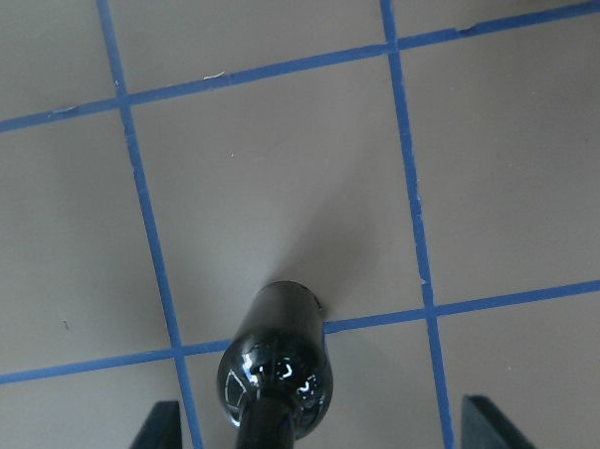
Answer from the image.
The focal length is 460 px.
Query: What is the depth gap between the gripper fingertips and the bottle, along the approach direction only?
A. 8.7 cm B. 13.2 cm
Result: A
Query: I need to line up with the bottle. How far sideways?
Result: 1.8 cm left
